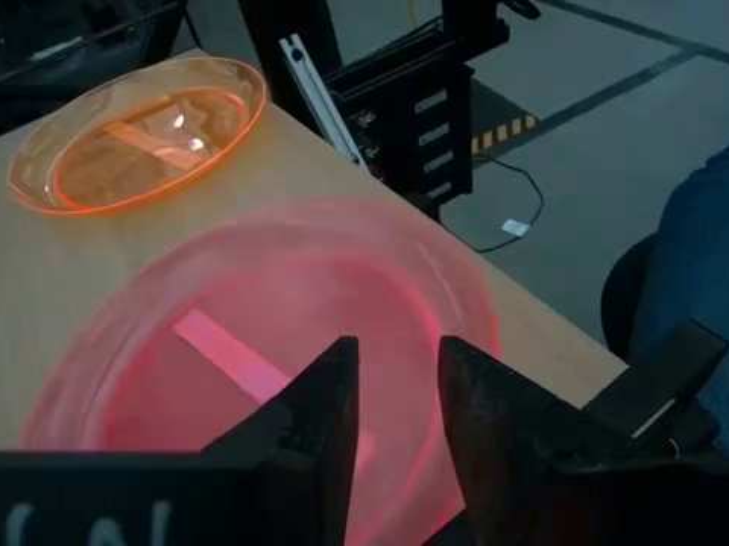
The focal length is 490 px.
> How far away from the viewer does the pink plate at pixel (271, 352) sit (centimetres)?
The depth is 18.3 cm.
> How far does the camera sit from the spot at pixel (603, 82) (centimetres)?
Close to 179.7 cm.
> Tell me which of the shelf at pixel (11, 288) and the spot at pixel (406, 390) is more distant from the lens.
The shelf at pixel (11, 288) lies farther out.
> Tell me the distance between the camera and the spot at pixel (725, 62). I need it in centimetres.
About 174.6 cm.
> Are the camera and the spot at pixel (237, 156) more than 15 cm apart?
Yes.
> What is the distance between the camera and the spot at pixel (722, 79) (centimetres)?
Approximately 167.9 cm.
